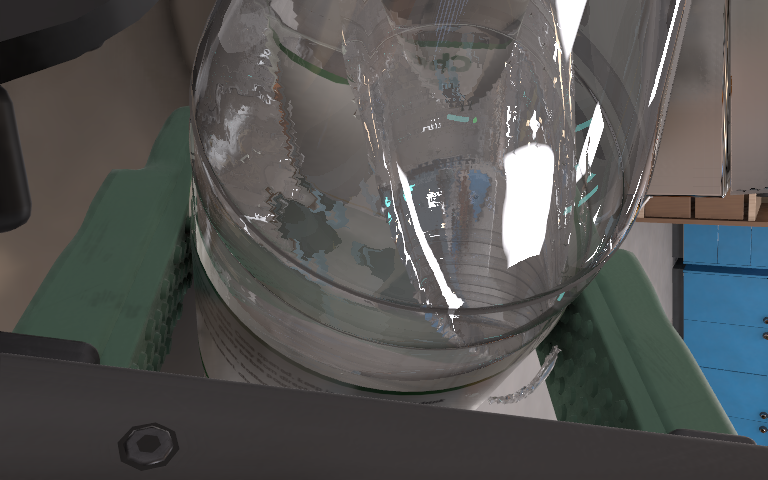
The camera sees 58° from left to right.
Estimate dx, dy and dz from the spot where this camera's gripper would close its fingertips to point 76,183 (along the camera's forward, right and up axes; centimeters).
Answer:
(14.3, -12.7, 1.1)

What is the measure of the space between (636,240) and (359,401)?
505.4 centimetres

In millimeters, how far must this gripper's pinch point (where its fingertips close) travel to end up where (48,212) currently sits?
189

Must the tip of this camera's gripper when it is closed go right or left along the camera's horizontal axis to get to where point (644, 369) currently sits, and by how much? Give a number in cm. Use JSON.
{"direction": "right", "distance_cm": 4.0}

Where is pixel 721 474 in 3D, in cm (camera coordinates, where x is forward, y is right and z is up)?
(6.9, 3.3, -2.3)

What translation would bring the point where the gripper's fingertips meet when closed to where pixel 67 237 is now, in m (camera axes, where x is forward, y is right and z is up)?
(0.140, -0.130, -0.012)

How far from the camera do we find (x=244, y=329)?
0.10 metres

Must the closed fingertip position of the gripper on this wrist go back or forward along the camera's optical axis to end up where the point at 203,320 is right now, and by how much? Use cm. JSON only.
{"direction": "back", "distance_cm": 3.2}

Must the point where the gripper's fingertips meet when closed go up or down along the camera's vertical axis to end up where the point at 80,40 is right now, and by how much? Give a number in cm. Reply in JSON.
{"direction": "up", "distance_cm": 2.0}

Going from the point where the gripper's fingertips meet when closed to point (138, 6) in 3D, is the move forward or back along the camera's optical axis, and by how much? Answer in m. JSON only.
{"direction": "back", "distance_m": 0.027}

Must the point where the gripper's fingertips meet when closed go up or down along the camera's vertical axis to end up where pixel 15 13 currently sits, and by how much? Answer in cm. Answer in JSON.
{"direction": "up", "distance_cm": 2.1}

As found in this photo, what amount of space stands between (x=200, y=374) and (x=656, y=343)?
0.871ft

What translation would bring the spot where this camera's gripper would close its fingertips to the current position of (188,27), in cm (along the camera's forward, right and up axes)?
(16.9, -8.7, 8.4)

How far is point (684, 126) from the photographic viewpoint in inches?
21.40

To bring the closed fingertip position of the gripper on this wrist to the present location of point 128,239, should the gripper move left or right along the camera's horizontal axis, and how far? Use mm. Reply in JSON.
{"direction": "left", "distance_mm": 34}

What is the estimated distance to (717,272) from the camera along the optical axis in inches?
226.12

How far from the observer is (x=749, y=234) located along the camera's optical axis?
5.52 metres

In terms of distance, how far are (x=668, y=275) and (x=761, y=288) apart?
2.281 ft

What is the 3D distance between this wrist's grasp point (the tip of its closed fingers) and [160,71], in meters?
0.21

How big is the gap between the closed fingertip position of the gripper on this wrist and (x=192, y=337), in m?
0.21
